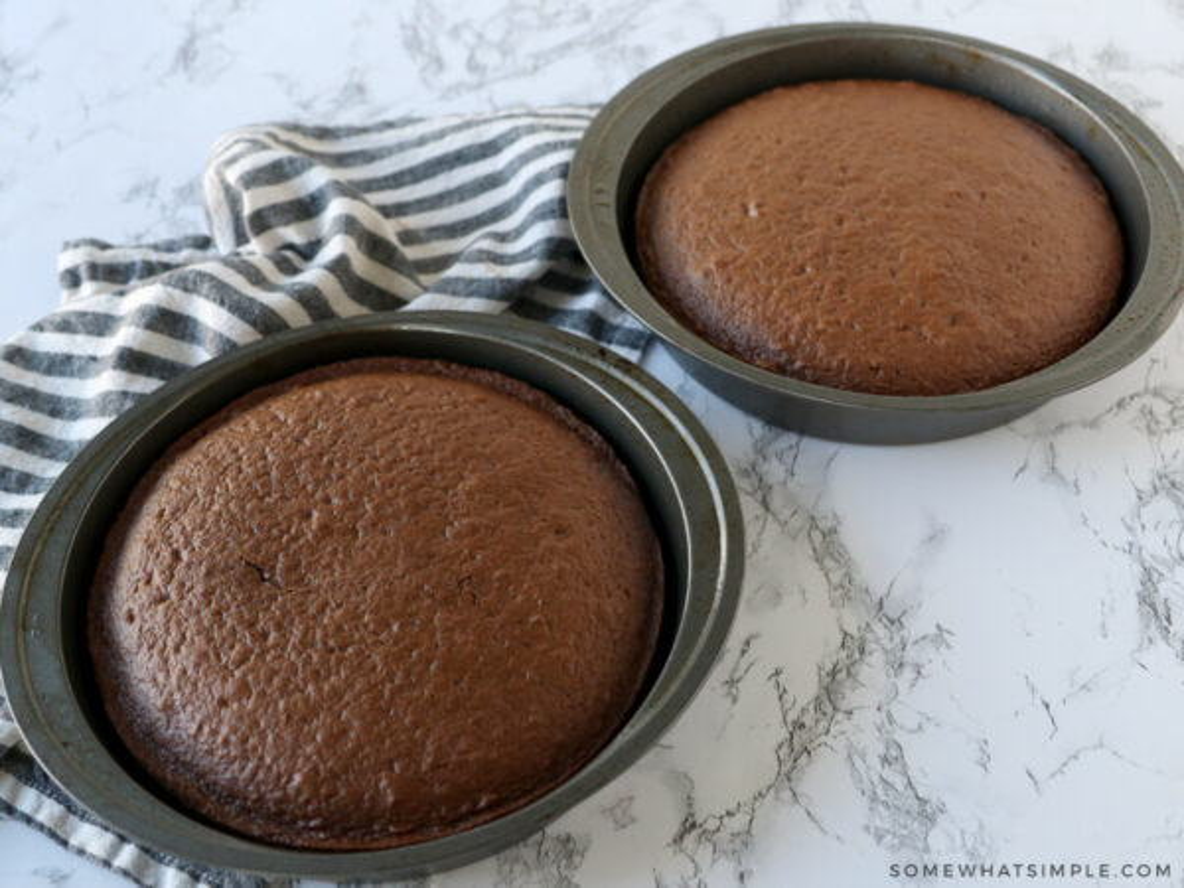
> Verify: width of the browned cake crust at column 377, row 606 > 0.5 m? True or false?
False
